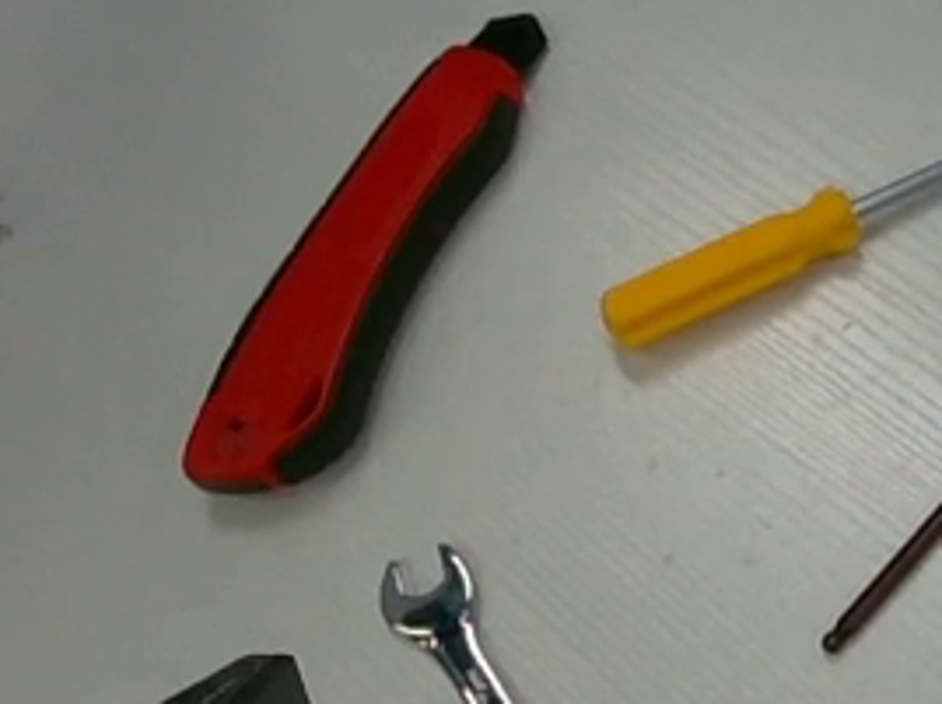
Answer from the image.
**Is the red-and-black knife at (355, 264) more than 1.7cm in width?**
yes

**From the camera's view, to reach the orange screwdriver at (758, 260), which way must the red-and-black knife at (355, 264) travel horizontally?**
right

